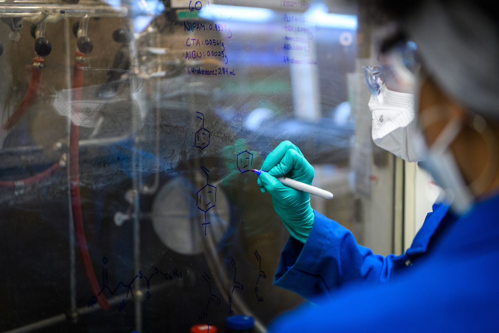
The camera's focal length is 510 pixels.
From this photo, how wide is the white marker? -> 1.3 centimetres.
What's the camera depth reading for the white marker? -> 76.9 centimetres.
How long does the white marker measure from end to end? -> 12.9 centimetres.
Estimate depth: the green nitrile glove. -> 77.2 centimetres.
